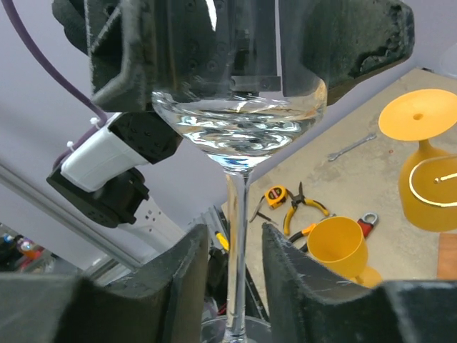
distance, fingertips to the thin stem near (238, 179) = 4.0 cm
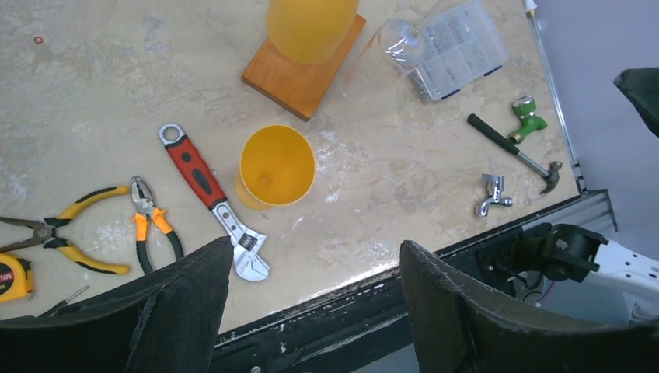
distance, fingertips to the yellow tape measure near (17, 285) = 43.6 cm
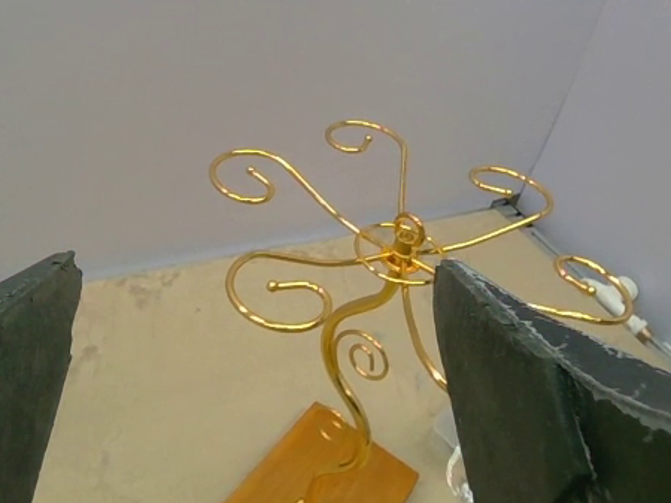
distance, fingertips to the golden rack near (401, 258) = 24.5 cm
